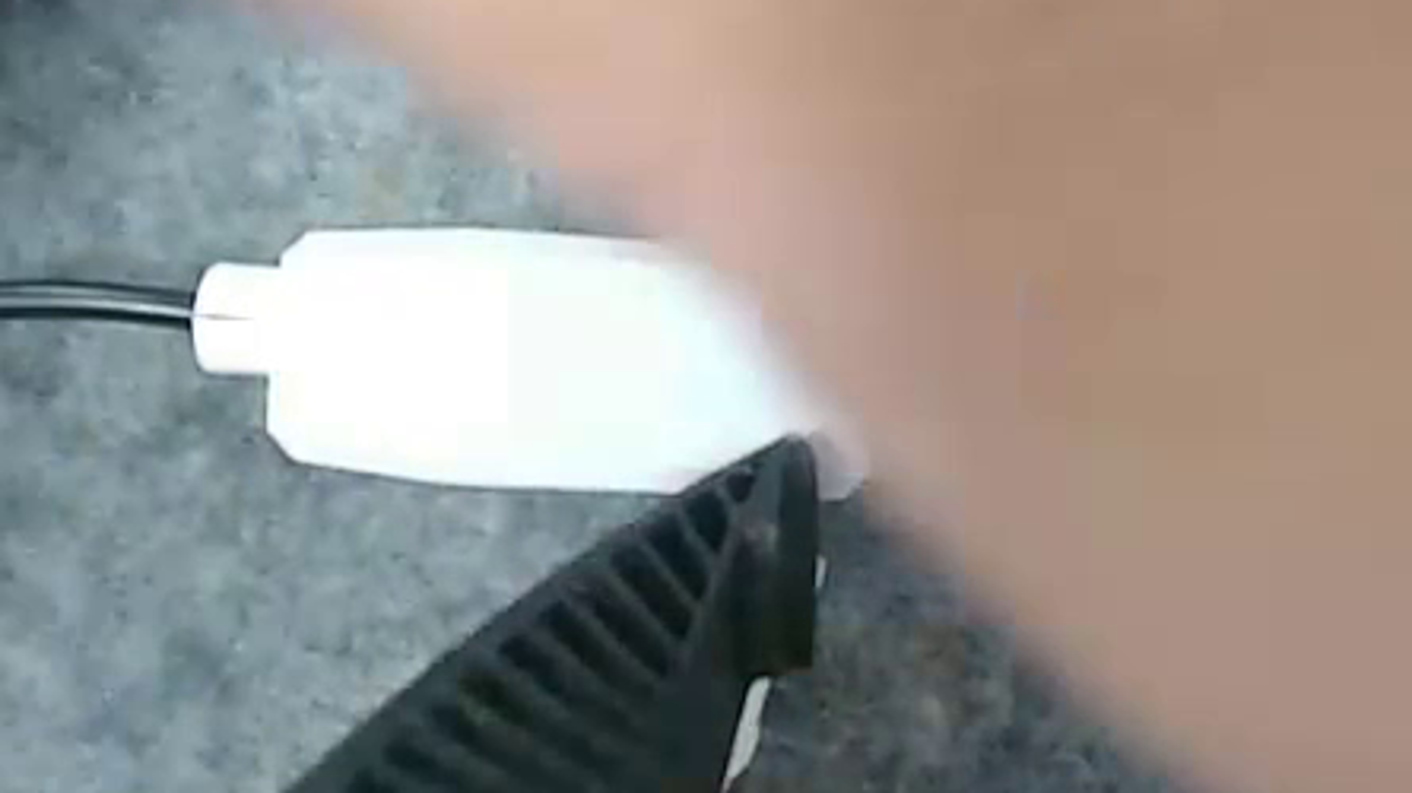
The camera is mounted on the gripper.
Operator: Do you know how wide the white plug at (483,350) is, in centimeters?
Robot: Roughly 2.5 cm.
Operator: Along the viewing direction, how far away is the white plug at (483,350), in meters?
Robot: Roughly 0.137 m.
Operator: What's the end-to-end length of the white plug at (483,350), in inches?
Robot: Roughly 2.2 in.
